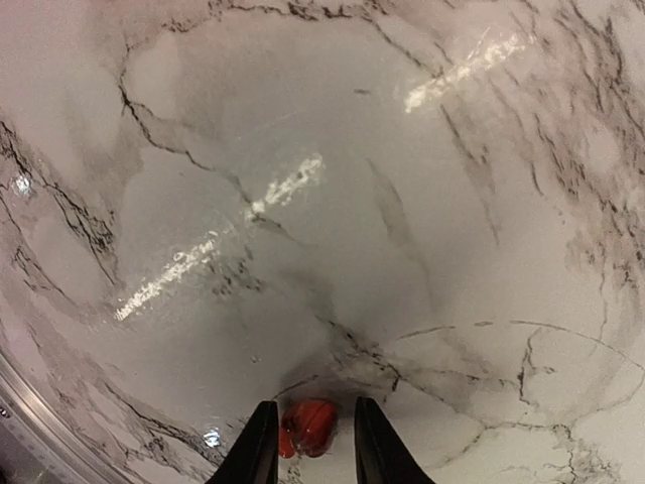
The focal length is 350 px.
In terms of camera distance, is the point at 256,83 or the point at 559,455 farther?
the point at 559,455

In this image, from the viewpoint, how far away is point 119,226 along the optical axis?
0.084m

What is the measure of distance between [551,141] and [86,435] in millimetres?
219

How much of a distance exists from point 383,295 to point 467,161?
0.119 ft

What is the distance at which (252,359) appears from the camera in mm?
93

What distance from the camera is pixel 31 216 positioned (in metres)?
0.088

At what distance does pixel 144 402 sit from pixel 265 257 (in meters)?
0.082

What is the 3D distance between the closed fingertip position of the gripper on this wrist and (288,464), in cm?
3.7

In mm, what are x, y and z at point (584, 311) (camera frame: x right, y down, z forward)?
(75, 20, 75)

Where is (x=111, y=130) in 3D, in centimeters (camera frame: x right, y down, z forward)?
(-5.1, -2.8, 7.5)

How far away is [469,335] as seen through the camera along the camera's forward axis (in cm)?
8.1

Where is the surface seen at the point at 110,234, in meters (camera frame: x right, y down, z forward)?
(-0.057, -0.001, 0.085)

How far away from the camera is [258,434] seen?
0.239 feet

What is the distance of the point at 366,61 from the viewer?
63 mm

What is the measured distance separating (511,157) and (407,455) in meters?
0.068

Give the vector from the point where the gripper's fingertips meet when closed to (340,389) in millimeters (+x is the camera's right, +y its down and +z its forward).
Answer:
(6, -9, -1)

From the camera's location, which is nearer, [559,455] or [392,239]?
[392,239]

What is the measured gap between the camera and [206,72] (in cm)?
6.8

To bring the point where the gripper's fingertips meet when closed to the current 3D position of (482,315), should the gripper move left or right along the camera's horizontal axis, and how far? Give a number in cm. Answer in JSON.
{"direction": "right", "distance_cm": 4.1}

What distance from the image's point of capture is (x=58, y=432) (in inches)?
5.48

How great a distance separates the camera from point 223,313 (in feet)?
0.291

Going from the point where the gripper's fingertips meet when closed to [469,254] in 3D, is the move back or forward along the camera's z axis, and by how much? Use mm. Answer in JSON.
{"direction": "back", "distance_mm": 19}

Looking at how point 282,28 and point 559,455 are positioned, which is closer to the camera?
point 282,28

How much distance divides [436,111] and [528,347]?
68 millimetres
